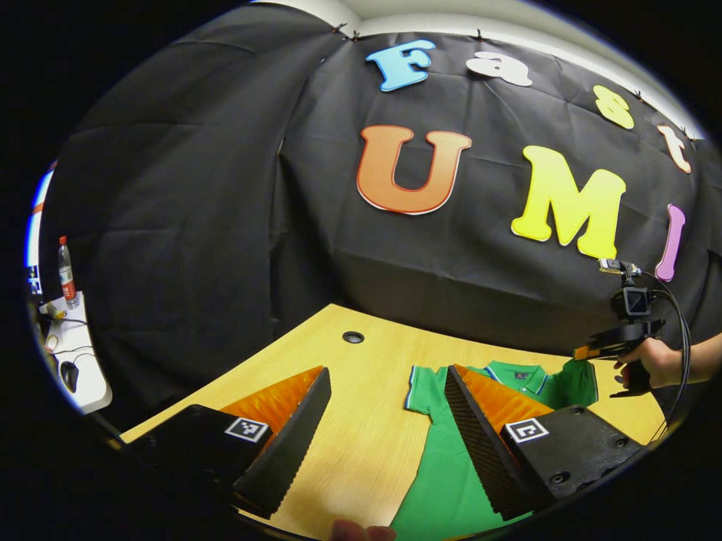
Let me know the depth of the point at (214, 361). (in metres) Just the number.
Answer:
0.604
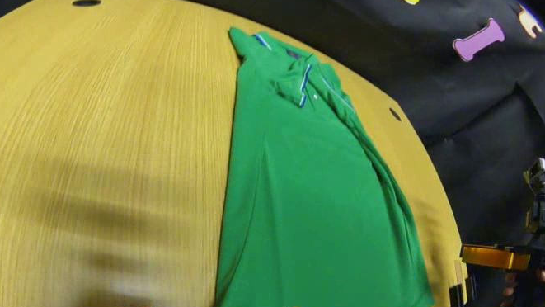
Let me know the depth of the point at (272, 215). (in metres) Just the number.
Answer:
0.212
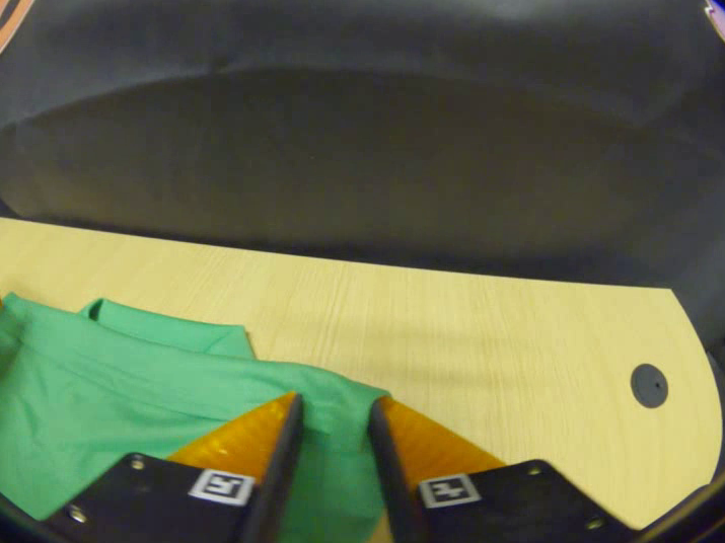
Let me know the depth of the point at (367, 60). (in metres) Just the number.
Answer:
0.164
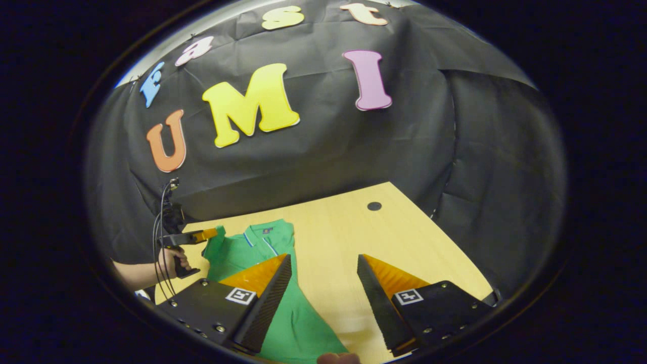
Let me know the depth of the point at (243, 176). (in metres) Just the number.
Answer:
0.591
